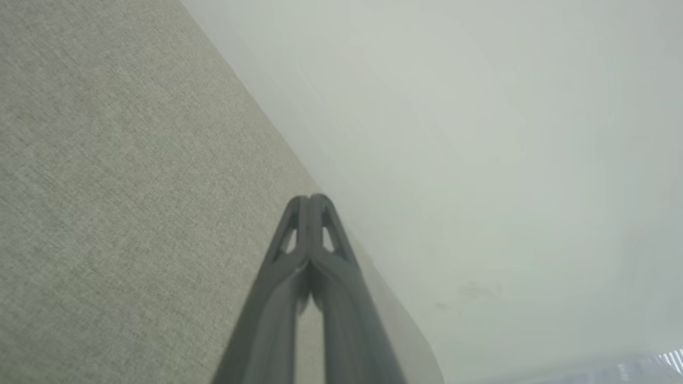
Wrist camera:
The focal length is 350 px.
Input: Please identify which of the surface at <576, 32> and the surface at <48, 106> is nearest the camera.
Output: the surface at <48, 106>
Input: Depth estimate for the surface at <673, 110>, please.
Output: 620 millimetres
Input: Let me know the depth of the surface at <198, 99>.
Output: 297 millimetres
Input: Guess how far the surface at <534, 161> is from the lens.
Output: 685 millimetres
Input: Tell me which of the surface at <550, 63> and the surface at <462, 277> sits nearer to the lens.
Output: the surface at <550, 63>
